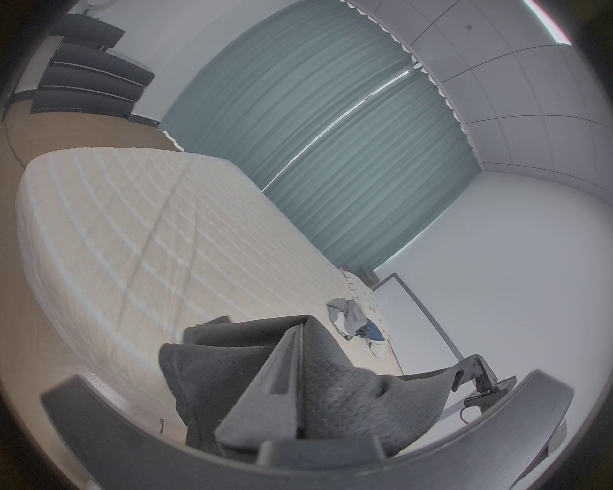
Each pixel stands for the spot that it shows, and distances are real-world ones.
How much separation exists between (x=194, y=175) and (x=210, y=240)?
393 mm

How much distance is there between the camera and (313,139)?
1521mm

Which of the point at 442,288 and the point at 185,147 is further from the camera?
the point at 185,147

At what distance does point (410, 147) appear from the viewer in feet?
4.992

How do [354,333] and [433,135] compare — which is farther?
[433,135]

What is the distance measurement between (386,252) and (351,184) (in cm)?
98.8

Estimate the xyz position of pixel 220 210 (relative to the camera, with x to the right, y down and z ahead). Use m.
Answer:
(-0.363, -0.146, 0.647)

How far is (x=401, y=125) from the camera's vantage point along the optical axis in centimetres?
143.1

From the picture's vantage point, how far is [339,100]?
1.356 metres

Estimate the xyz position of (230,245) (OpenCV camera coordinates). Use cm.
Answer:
(-26.5, 0.3, 55.4)

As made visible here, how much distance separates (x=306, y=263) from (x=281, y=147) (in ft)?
4.100

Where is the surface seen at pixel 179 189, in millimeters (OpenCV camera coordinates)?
(-454, -197, 492)

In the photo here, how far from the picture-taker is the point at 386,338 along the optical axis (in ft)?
3.984

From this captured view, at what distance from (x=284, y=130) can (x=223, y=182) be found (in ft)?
3.449

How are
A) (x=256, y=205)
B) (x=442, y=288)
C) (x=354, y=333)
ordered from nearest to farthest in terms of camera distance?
(x=354, y=333) < (x=256, y=205) < (x=442, y=288)

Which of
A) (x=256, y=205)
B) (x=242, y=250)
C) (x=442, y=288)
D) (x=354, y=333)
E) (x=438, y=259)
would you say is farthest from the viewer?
(x=438, y=259)

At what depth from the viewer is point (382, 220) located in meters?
1.857

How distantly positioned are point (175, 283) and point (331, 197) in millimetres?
1669

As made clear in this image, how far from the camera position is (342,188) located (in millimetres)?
1716

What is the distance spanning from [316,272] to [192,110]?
2205 millimetres

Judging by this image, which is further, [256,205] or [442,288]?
[442,288]

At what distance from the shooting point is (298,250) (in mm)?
1125

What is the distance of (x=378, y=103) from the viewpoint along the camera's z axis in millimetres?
1351
